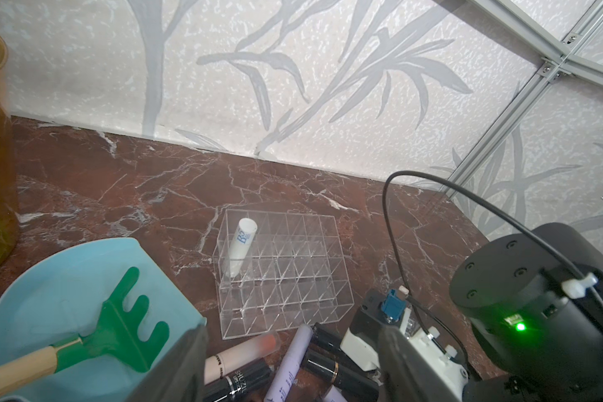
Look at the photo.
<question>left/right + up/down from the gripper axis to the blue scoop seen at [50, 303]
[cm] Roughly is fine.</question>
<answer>20 centimeters left / 10 centimeters down</answer>
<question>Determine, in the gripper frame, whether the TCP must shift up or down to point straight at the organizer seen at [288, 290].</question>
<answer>down</answer>
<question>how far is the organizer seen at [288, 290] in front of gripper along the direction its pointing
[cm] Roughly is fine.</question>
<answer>18 centimeters</answer>
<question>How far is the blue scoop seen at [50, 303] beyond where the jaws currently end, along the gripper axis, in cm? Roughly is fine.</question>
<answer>11 centimeters</answer>
